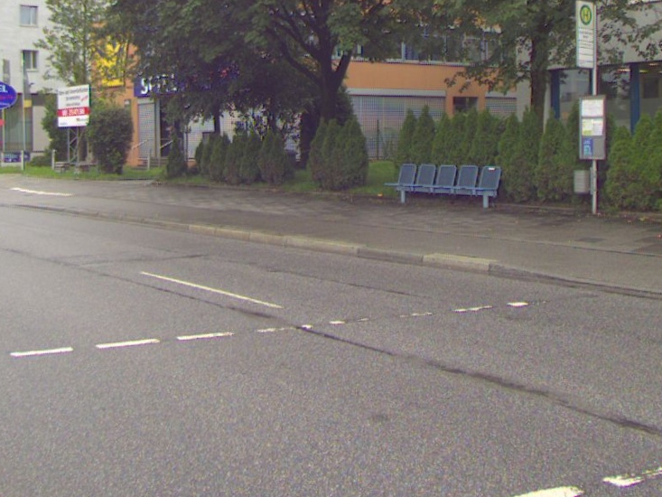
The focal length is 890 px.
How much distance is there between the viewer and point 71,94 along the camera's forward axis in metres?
33.8

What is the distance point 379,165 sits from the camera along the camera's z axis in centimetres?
2575

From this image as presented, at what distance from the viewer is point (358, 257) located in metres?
12.1

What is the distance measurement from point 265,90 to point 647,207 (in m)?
15.4

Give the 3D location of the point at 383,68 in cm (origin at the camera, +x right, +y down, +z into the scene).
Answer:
(237, -791, 4053)

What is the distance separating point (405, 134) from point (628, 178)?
517 cm

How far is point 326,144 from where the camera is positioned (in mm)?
21313

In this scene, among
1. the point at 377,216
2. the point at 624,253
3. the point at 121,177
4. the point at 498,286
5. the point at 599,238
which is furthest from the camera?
the point at 121,177

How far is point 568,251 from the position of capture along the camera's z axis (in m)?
11.7

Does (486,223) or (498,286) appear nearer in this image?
(498,286)

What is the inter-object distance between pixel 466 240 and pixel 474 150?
5.39 meters

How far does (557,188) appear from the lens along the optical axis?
16.9 meters

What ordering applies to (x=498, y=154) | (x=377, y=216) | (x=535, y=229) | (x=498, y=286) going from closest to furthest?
(x=498, y=286) → (x=535, y=229) → (x=377, y=216) → (x=498, y=154)

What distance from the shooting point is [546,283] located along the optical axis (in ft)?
33.0

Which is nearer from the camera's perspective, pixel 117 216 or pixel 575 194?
pixel 575 194

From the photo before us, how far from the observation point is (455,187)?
18588 millimetres

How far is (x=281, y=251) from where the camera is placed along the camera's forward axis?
12.6m

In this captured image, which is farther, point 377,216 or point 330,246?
point 377,216

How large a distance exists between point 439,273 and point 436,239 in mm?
2373

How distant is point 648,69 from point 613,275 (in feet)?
76.6

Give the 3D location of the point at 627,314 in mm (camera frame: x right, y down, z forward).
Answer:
(2556, 533, 8227)

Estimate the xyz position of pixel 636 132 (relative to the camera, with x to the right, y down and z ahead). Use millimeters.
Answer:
(5069, -1892, 15432)

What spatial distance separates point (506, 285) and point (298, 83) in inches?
717
